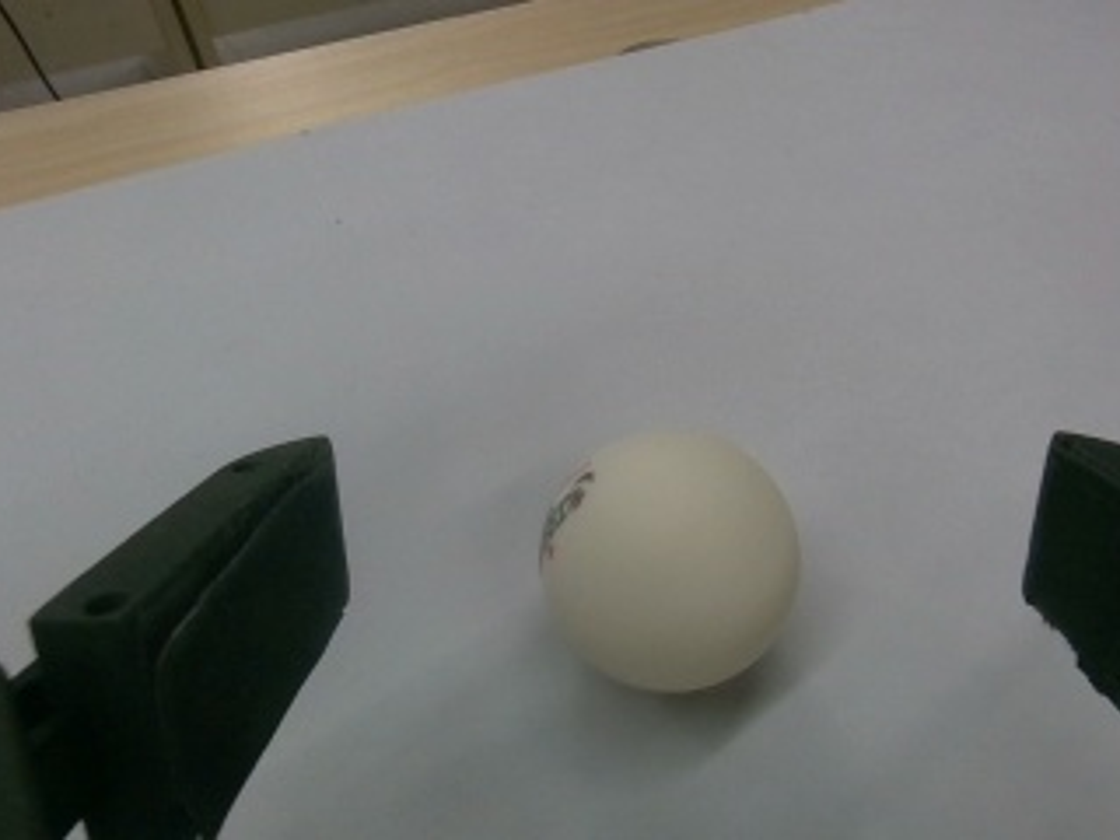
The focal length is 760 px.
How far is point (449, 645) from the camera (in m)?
0.129
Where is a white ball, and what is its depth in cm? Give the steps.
Pixel: (666, 533)
Edges: (540, 563), (796, 563)
Size in pixels = 796 − 540 = 256 px
Actual size ≈ 3.7 cm
Depth = focal length × actual size / size in pixels = 760 × 3.7 / 256 = 11.0 cm
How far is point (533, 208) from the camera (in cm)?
20.8
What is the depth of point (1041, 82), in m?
0.268
